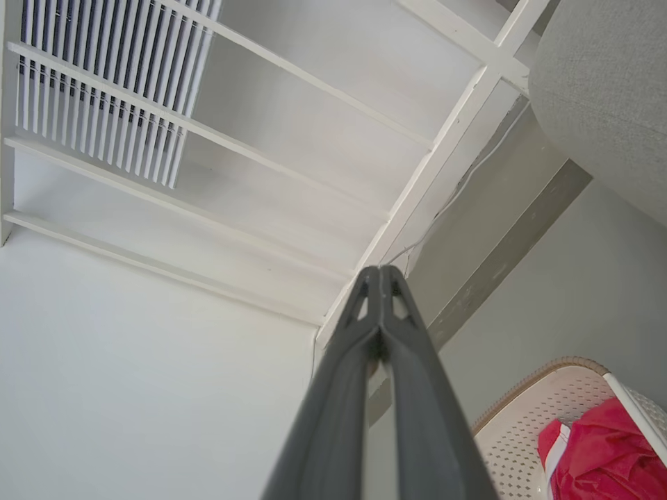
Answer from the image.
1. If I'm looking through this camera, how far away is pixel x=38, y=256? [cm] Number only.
85.1
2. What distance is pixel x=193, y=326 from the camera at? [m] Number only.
0.924
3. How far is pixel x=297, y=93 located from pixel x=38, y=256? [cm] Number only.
73.3
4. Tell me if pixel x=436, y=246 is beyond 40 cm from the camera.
Yes.
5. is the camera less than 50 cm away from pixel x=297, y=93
No.
